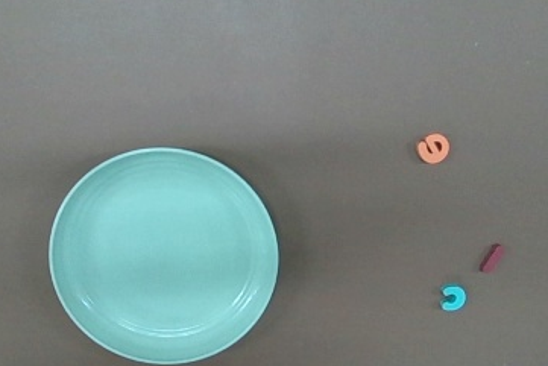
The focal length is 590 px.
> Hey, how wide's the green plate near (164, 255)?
0.198 meters
